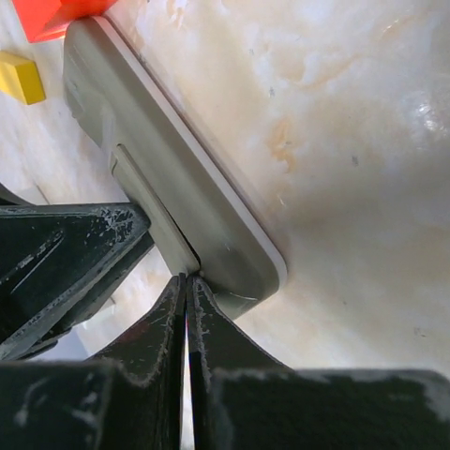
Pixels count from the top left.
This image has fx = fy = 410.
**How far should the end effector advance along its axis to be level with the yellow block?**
around 16.2 centimetres

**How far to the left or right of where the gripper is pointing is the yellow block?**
left 11.4 centimetres

